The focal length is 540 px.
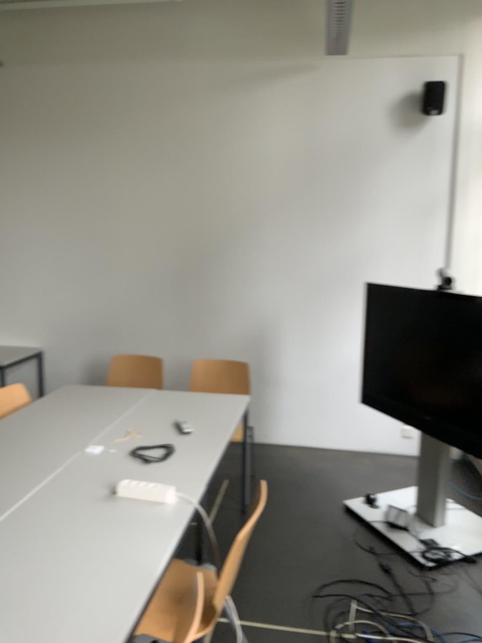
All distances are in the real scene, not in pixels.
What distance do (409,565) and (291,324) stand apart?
203 centimetres

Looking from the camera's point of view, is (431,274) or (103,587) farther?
(431,274)

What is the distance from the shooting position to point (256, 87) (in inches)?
163

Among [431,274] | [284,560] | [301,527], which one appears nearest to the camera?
[284,560]

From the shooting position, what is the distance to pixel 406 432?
4285 millimetres

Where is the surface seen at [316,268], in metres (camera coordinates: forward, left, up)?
(4.25, -0.60, 0.36)

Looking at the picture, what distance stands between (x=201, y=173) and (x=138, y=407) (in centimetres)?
211

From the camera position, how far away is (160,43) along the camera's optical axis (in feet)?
13.8

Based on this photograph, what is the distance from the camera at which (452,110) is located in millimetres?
3922

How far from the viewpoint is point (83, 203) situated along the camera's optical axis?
449cm

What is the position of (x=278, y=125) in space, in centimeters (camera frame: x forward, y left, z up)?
(416, -30, 145)

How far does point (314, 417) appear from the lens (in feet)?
14.4

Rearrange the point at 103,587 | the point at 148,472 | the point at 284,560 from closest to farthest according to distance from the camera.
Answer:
1. the point at 103,587
2. the point at 148,472
3. the point at 284,560

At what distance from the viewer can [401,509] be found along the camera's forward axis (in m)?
3.34

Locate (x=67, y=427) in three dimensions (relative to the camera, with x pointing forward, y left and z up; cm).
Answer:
(266, 85, -55)

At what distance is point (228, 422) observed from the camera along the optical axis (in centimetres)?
280

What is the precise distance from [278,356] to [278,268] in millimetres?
712

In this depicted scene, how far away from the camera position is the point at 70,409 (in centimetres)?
293

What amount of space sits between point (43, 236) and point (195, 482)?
10.6 ft

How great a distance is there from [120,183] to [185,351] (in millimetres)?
1479

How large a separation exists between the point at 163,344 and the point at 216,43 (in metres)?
2.40

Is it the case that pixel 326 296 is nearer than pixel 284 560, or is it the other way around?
pixel 284 560

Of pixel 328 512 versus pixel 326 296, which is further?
pixel 326 296
